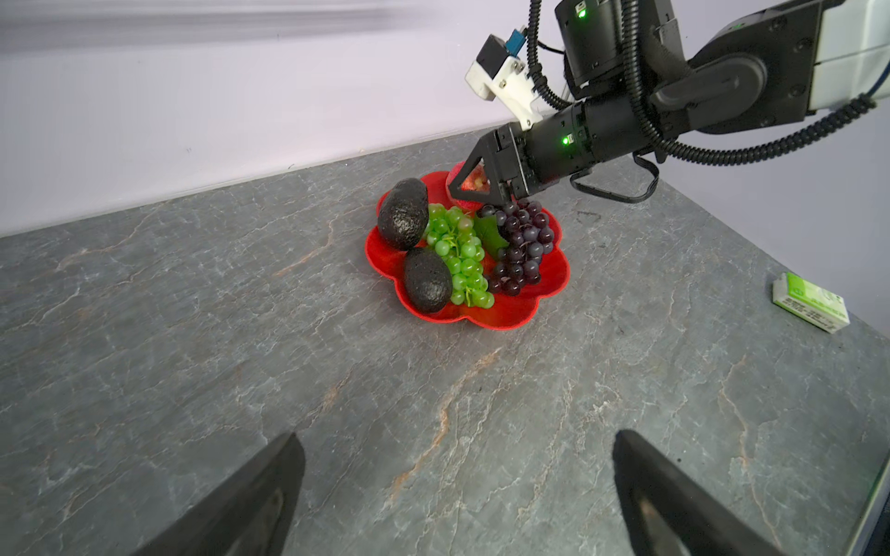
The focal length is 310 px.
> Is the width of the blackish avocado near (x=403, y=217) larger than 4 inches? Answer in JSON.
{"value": false}
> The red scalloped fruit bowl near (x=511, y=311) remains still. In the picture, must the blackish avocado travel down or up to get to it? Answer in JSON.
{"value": "down"}
